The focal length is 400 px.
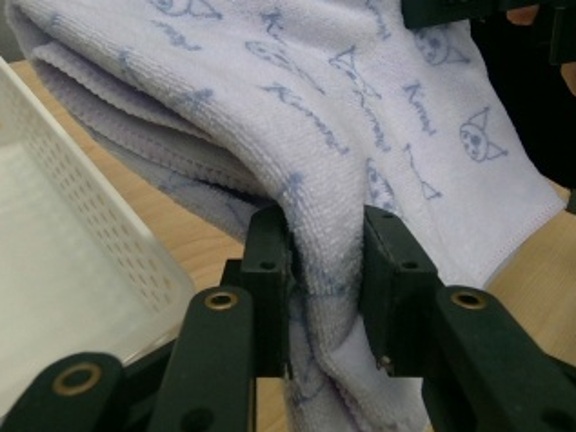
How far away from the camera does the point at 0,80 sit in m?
0.31

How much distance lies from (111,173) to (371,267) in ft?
1.05

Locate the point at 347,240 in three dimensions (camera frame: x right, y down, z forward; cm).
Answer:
(1.4, 0.6, 9.2)

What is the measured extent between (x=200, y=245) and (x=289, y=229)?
9.11 inches

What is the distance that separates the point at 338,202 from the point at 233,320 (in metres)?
0.04

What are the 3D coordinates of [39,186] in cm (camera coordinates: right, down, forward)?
(-20.8, -2.5, 32.4)

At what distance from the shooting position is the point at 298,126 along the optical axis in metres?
0.09

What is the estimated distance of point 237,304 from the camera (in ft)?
0.23

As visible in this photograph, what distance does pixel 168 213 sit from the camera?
0.33m

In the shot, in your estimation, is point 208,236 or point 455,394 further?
point 208,236

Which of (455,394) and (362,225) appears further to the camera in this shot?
(362,225)

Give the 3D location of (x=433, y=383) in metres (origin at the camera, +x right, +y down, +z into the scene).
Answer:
(0.027, 0.031, 0.073)

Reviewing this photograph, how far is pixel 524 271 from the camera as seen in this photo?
357 mm

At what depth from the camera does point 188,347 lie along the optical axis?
0.191 feet

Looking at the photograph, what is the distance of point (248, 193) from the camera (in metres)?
0.11

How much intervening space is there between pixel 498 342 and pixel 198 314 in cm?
4.7

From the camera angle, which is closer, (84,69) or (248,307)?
(248,307)

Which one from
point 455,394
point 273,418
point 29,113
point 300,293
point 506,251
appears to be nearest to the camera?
point 455,394

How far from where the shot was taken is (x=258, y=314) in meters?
0.08

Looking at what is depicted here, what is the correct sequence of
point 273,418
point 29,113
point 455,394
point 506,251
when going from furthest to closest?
point 29,113 > point 273,418 > point 506,251 > point 455,394

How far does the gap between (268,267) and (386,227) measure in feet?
0.10

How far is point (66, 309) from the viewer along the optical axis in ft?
0.84
